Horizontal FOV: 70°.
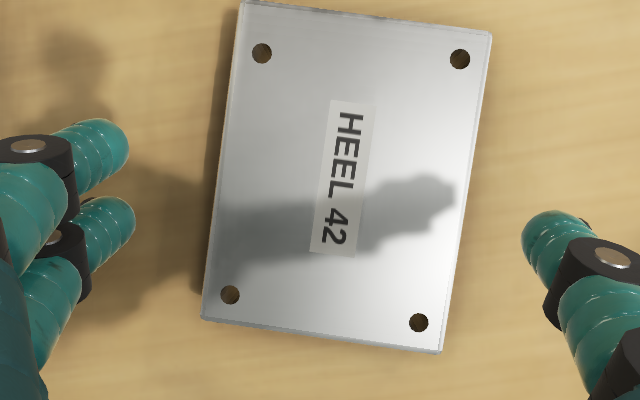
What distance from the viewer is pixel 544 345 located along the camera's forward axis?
211 millimetres

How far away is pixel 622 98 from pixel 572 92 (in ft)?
0.072

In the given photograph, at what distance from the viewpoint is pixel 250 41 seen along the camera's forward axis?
0.178m

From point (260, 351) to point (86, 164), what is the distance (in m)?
0.136

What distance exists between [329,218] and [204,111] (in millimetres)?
79

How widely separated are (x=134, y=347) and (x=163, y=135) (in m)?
0.100

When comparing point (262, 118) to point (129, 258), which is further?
point (129, 258)

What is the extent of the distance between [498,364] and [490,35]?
144 millimetres

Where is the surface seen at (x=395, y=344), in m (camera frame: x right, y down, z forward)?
(0.030, 0.058, 0.183)

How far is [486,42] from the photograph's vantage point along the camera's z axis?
0.176 meters

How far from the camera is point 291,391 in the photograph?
0.215m

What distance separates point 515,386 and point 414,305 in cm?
7.5

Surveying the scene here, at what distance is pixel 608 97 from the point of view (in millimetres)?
204

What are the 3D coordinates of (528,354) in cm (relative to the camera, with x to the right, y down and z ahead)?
(9.6, 7.1, 21.1)

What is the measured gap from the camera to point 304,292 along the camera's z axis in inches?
7.21

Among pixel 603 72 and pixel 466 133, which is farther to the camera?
pixel 603 72

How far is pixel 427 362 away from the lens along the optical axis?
21.3 cm

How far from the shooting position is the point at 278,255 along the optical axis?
0.183 metres

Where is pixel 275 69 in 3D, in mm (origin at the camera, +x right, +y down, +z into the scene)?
(-17, -51, 179)

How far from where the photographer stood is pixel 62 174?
98 millimetres

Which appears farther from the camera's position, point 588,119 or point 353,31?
point 588,119
